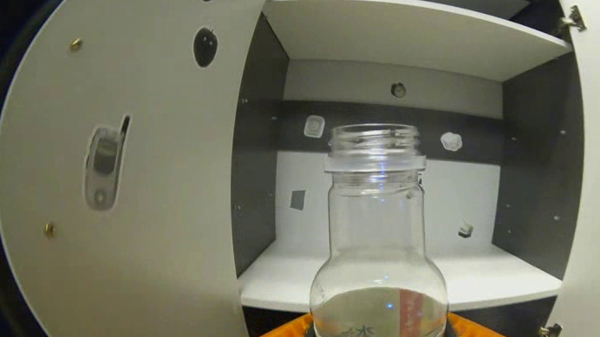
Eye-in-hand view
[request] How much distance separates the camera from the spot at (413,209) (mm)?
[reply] Its depth is about 93 mm.
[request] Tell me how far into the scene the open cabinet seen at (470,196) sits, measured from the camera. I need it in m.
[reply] The camera is 0.48 m from the open cabinet seen at (470,196).
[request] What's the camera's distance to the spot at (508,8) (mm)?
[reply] That's 366 mm.
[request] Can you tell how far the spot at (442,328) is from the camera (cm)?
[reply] It's roughly 9 cm from the lens.
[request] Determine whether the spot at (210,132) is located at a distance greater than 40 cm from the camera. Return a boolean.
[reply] False
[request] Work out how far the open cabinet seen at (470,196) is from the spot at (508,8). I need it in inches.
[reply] I'd say 19 in.
